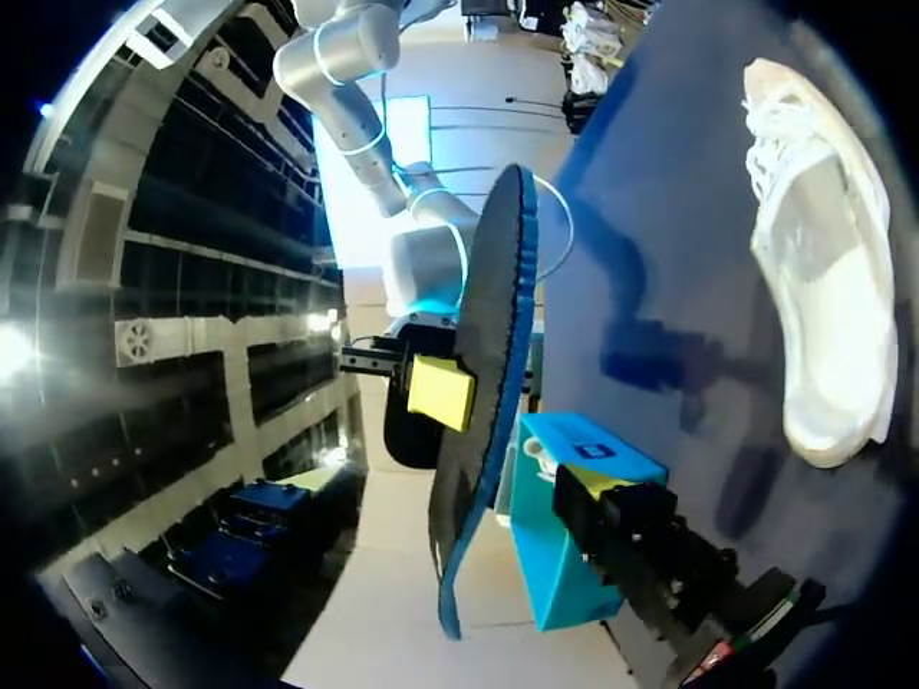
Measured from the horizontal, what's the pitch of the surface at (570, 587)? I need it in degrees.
~89°
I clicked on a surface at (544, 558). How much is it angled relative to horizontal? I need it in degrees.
~90°
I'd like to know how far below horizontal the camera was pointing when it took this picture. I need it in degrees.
~0°
